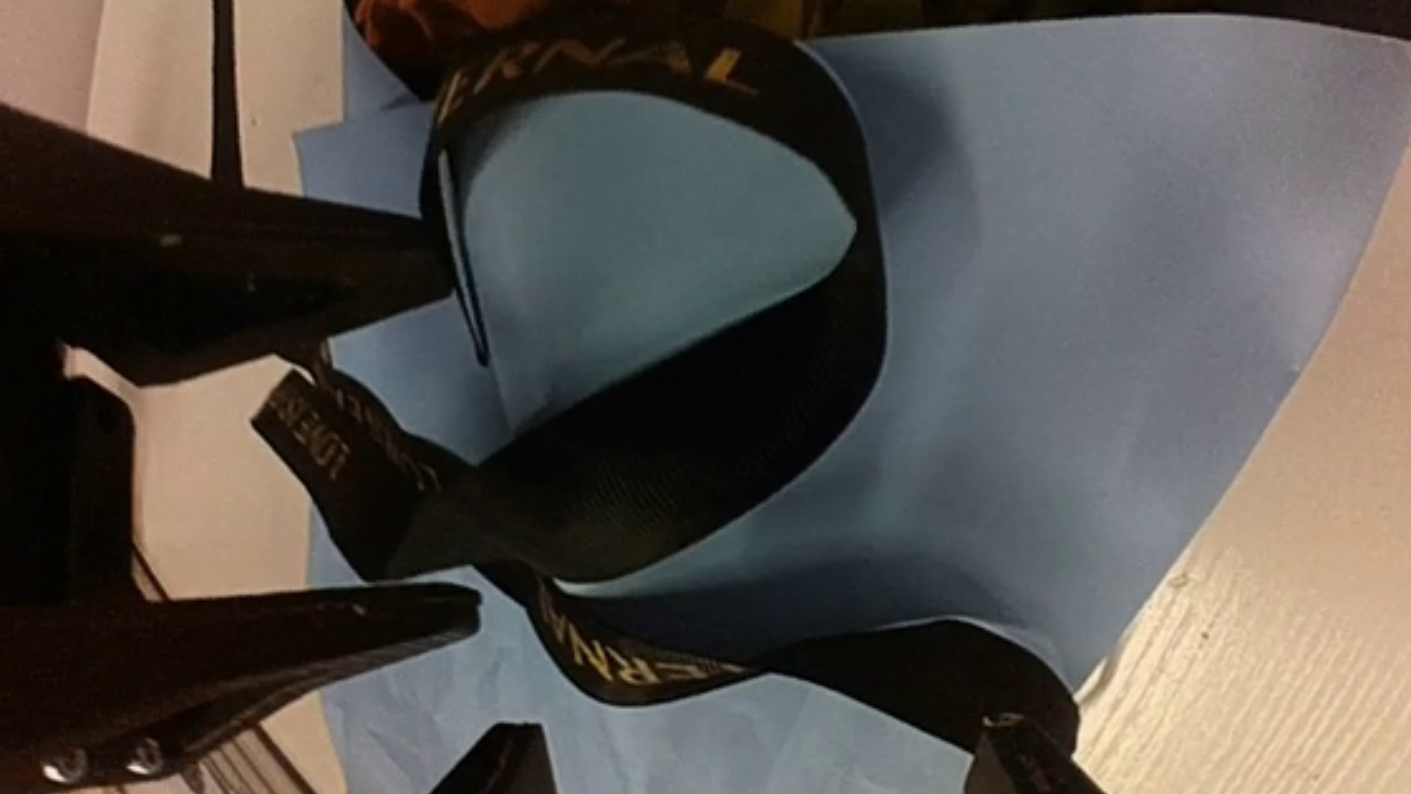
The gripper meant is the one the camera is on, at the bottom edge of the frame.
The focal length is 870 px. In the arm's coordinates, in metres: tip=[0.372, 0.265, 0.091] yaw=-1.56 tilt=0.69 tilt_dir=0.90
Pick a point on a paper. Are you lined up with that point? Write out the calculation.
Paper: at (1104, 228)
Spot straight below the gripper: (941, 619)
Gap right in the picture: about 0.027 m
Gap up in the picture: about 0.064 m
Picture right, in the arm's axes = (cos(yaw), sin(yaw)) = (cos(-1.56), sin(-1.56)) = (0.011, -1.000)
Picture up, in the arm's axes = (-sin(yaw), cos(yaw)) = (1.000, 0.011)
Move = gap right * picture right + gap up * picture up = 0.027 * (0.011, -1.000) + 0.064 * (1.000, 0.011) = (0.064, -0.026) m
Target = tip + move = (0.372, 0.265) + (0.064, -0.026) = (0.436, 0.239) m
Length of the move = sqrt(0.064^2 + (-0.026)^2) = 0.069 m
Lined up (within 0.02 m)? 0.069 >= 0.02, so no
